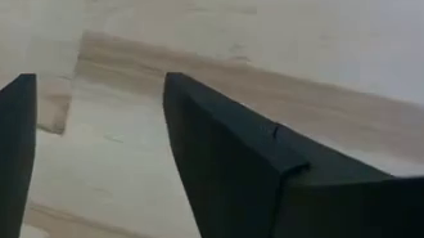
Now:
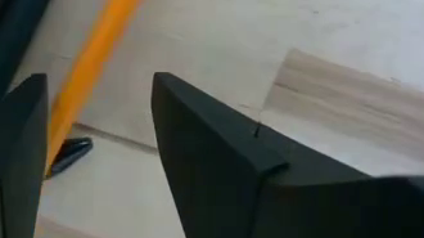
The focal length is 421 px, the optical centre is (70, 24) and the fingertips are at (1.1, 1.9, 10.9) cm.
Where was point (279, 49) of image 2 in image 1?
[75, 31]
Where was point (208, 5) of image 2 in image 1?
[20, 5]
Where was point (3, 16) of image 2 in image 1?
out of view
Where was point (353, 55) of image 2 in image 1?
[129, 29]
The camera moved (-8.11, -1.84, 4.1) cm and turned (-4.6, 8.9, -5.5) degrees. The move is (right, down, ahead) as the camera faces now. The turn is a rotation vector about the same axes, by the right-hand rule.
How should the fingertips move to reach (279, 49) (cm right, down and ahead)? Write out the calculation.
In image 1: (75, 31)
Lens distortion: small
Without the rotation = (75, 31) rotated by (4.6, -8.9, 5.5) degrees = (10, -6)
Disparity in x = 10 - 279 = -269 px
Pixels from centre = 10 - 70 = -60 px
Depth = (focal length * move right - pixels from centre * move ahead) / disparity = (421 * (-8.11) - (-60) * 4.1) / (-269) = (-3414.31 - (-246)) / (-269) = -3168.31 / (-269) = 11.8 cm
Right of the camera = (x - centre x) * depth / focal length = (279 - 70) * 11.8 / 421 = 5.9 cm
Down from the camera = (y - centre y) * depth / focal length = (49 - 24) * 11.8 / 421 = 0.7 cm
From the fingertips = (right, down, depth) - fingertips = (5.9, 0.7, 11.8) - (1.1, 1.9, 10.9) = (4.8, -1.2, 0.9) cm
Between the fingers? maybe
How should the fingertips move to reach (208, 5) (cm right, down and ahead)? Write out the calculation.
In image 1: (20, 5)
Lens distortion: small
Without the rotation = (20, 5) rotated by (4.6, -8.9, 5.5) degrees = (-45, -38)
Disparity in x = -45 - 208 = -253 px
Pixels from centre = -45 - 70 = -115 px
Depth = (focal length * move right - pixels from centre * move ahead) / disparity = (421 * (-8.11) - (-115) * 4.1) / (-253) = (-3414.31 - (-471.5)) / (-253) = -2942.81 / (-253) = 11.6 cm
Right of the camera = (x - centre x) * depth / focal length = (208 - 70) * 11.6 / 421 = 3.8 cm
Down from the camera = (y - centre y) * depth / focal length = (5 - 24) * 11.6 / 421 = -0.5 cm
From the fingertips = (right, down, depth) - fingertips = (3.8, -0.5, 11.6) - (1.1, 1.9, 10.9) = (2.7, -2.4, 0.7) cm
Between the fingers? no
